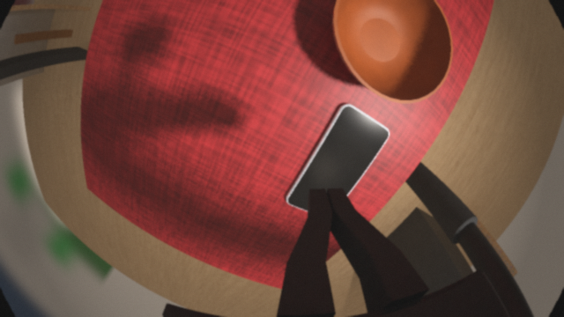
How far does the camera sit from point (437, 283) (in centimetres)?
79.0

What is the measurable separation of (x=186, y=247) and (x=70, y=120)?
226.4cm

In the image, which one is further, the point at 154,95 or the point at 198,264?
the point at 198,264

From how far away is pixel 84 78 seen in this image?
19.7 centimetres

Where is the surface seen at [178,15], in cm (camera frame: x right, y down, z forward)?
(-13.0, -18.0, 17.0)

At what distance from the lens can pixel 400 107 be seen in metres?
0.210

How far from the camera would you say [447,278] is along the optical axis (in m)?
0.745

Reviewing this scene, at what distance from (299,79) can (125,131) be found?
11.08 inches

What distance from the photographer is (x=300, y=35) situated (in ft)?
0.601

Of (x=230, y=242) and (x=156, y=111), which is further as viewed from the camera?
(x=230, y=242)

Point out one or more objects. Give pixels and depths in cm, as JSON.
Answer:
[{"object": "phone", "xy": [340, 155], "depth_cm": 23.5}, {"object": "bowl", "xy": [394, 46], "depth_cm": 17.5}]

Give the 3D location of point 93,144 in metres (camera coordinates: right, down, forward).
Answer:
(-0.378, -0.027, 0.255)

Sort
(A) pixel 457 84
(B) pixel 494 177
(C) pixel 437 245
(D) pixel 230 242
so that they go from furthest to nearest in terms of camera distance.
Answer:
1. (B) pixel 494 177
2. (C) pixel 437 245
3. (D) pixel 230 242
4. (A) pixel 457 84

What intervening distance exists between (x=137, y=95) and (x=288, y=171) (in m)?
0.248

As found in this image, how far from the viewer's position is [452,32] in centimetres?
15.2

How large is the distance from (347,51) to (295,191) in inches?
7.37

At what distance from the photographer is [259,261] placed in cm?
35.2

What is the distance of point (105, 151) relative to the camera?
25.9 centimetres
